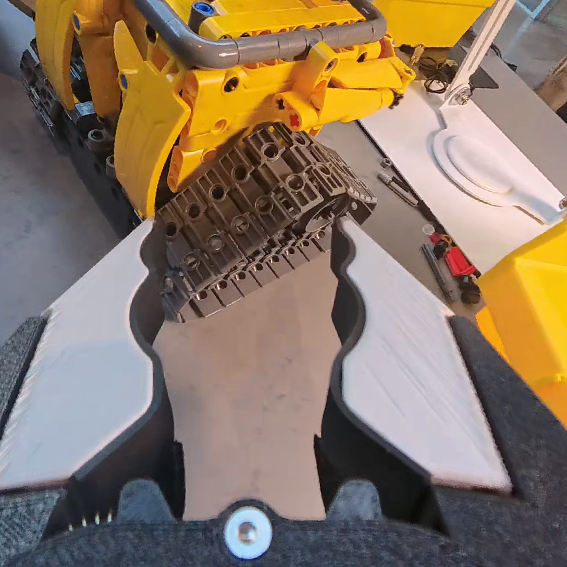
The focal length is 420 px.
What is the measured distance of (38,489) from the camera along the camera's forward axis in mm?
60

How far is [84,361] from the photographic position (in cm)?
7.8

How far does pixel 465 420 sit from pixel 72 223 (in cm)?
18.6

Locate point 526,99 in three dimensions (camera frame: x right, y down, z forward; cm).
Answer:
(27.5, -21.4, 49.4)

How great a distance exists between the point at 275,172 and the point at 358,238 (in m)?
0.041

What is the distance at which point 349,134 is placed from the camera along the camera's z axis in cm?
32.3

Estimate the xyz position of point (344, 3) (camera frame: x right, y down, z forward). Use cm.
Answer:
(2.1, -10.1, 14.7)

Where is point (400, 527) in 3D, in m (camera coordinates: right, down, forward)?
(0.014, 0.030, 0.055)

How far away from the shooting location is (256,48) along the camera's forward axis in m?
0.117

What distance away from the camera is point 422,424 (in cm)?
7.2

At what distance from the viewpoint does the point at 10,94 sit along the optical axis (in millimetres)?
218

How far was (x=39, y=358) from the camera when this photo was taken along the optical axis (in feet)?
0.256

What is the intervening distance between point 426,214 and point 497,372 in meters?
0.239

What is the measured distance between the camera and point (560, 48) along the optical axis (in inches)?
125.36

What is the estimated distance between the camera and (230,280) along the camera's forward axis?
0.660 ft
